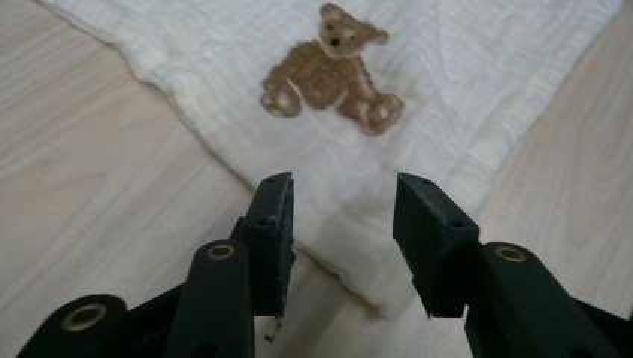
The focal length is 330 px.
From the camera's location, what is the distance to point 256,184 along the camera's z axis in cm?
13.2

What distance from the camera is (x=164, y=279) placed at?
0.115 meters

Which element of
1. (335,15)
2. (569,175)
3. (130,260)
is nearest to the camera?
(130,260)

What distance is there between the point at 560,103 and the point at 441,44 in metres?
0.067

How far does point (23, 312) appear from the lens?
107 millimetres

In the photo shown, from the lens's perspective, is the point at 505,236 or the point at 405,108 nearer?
the point at 505,236

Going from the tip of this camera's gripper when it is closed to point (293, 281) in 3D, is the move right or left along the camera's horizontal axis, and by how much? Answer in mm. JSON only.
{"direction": "left", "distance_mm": 18}

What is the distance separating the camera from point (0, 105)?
136 mm

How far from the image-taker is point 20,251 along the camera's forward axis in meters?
0.115

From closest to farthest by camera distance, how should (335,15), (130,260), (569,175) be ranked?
(130,260) → (569,175) → (335,15)

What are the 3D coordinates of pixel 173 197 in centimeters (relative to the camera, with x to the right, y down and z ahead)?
(-5.6, 0.7, 12.7)

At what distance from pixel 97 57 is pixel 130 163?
0.060 meters

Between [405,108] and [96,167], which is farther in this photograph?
[405,108]

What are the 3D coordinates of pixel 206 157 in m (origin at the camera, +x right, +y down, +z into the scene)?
(-0.046, -0.009, 0.135)

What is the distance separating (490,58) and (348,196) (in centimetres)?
11.2

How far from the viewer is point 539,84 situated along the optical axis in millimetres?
167

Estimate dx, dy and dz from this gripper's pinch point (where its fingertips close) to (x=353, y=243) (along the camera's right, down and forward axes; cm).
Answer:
(0.5, 1.8, 1.3)

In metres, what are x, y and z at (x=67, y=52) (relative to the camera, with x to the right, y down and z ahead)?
(-0.116, -0.059, 0.149)

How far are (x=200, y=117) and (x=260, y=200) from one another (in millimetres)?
77

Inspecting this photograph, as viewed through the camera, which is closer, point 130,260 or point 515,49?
point 130,260

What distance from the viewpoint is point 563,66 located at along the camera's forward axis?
17.3 cm

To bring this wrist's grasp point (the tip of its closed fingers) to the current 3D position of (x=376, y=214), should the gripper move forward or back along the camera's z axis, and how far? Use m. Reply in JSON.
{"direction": "forward", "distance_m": 0.018}

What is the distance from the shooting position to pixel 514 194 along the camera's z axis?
140 millimetres

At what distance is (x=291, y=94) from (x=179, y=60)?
0.184 feet

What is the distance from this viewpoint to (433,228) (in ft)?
0.247

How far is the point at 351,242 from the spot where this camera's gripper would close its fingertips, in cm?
2.2

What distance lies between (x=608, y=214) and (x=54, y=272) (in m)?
0.222
